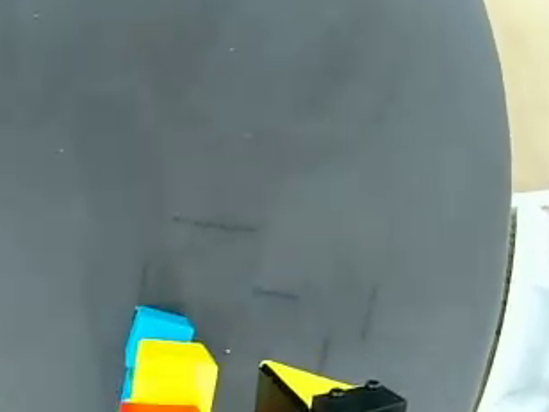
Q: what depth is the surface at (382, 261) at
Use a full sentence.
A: Relative to the camera, the surface at (382, 261) sits at a depth of 26.7 cm.
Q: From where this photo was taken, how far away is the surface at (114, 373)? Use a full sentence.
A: The surface at (114, 373) sits 19.5 cm from the camera.
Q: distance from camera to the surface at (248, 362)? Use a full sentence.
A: The surface at (248, 362) is at a depth of 22.7 cm.
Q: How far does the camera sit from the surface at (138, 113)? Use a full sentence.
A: The z-distance from the camera to the surface at (138, 113) is 21.2 cm.
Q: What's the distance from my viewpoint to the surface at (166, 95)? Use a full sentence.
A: From where the picture was taken, the surface at (166, 95) is about 21.9 cm away.
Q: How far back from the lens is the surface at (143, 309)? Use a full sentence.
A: In camera coordinates, the surface at (143, 309) has a depth of 19.8 cm.
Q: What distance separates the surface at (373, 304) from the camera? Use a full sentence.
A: The image puts the surface at (373, 304) at a depth of 26.2 cm.
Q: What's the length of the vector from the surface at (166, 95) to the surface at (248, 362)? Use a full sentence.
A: The surface at (166, 95) and the surface at (248, 362) sit about 17.5 cm from each other.
